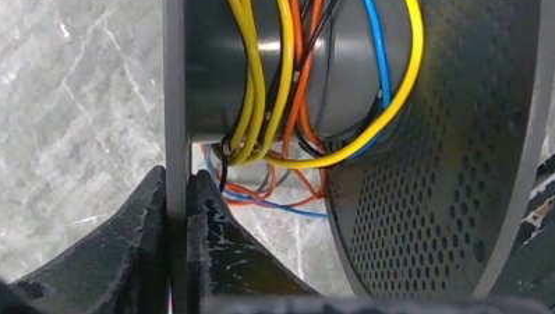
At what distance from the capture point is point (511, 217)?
0.126 metres

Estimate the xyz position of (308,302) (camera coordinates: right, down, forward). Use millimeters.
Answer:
(2, 8, 35)

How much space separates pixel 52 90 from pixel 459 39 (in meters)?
0.209

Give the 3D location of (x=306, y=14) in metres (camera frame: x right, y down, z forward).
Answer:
(0.007, -0.039, 0.163)

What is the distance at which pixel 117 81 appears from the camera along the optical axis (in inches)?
11.35

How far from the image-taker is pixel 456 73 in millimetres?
144

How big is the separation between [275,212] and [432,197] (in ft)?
0.543

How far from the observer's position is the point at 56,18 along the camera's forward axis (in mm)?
278

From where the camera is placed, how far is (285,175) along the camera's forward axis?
309mm

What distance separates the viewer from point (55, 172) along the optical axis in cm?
29.3

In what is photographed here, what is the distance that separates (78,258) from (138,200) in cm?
2.8

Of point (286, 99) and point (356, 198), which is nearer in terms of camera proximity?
point (286, 99)

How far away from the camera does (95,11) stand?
280 millimetres

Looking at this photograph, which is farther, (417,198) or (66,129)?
(66,129)

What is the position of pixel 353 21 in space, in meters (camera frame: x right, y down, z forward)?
(0.020, -0.037, 0.165)

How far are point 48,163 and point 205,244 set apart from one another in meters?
0.224

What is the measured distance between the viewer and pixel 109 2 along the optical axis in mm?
280

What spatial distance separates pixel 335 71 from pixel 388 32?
18 mm

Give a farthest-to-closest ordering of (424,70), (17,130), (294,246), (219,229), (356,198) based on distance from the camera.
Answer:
(294,246), (17,130), (356,198), (424,70), (219,229)

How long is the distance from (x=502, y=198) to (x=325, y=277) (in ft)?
0.679

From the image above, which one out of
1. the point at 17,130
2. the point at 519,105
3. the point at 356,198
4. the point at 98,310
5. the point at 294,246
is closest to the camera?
the point at 98,310

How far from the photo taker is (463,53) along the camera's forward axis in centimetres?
14.0

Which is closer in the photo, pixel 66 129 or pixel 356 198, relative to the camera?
pixel 356 198
